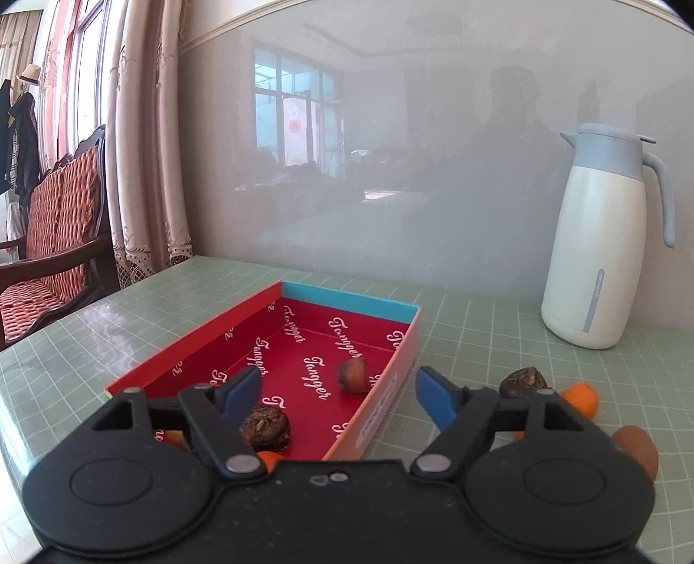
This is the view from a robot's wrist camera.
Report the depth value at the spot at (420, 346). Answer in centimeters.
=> 34.1 centimetres
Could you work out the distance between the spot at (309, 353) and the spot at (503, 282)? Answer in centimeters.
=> 31.3 centimetres
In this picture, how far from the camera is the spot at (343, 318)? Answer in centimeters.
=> 34.4 centimetres
